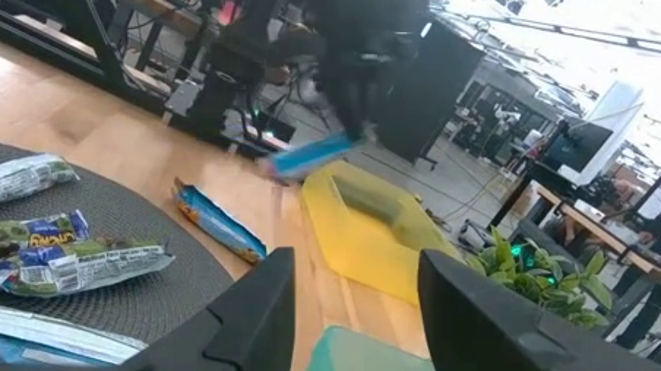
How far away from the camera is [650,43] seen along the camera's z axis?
4.181m

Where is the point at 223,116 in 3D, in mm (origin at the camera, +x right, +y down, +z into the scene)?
(-164, -105, 720)

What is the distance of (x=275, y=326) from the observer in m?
0.081

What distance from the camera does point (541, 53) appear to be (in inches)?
189.43

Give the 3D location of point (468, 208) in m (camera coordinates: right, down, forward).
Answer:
(1.384, 0.230, 4.815)

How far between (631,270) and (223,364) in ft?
11.047

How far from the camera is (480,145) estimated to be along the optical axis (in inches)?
201.00

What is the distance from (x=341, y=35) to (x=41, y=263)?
311 mm

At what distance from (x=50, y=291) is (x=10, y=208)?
0.348 feet

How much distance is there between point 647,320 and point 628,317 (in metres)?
0.111

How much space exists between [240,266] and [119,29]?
5.578ft

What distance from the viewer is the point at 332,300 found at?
49.5 cm

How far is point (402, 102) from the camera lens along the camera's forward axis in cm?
533.0

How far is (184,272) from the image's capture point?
398 mm

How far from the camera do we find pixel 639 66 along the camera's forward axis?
4280mm

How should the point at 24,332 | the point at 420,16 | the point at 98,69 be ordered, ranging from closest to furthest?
the point at 24,332
the point at 420,16
the point at 98,69

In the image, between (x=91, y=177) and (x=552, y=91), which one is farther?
(x=552, y=91)

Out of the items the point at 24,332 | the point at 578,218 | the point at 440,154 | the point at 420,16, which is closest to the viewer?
the point at 24,332

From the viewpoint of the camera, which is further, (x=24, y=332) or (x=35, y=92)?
(x=35, y=92)

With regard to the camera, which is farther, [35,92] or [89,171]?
[35,92]

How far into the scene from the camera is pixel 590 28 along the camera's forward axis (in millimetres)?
4509

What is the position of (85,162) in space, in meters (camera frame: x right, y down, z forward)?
(-0.251, -0.023, 0.474)

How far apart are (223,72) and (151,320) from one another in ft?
1.506
